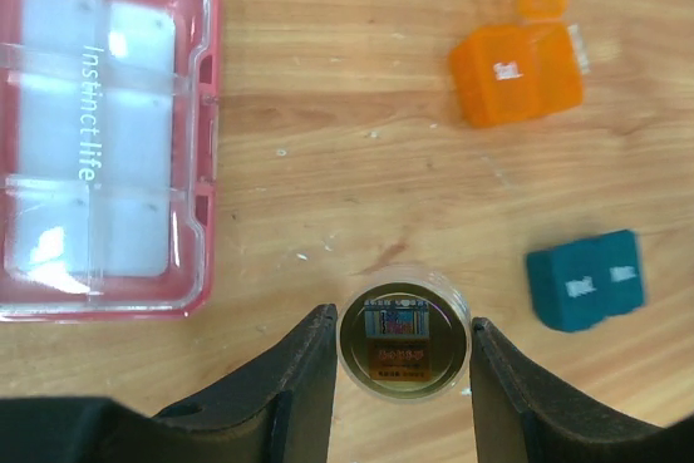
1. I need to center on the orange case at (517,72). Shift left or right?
That's right.
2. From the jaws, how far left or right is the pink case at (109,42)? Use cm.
About 9.5 cm left.
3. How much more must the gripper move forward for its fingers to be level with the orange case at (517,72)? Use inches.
4.6 in from the fingertips.
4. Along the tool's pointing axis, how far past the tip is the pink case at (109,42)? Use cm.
That'd be 6.8 cm.
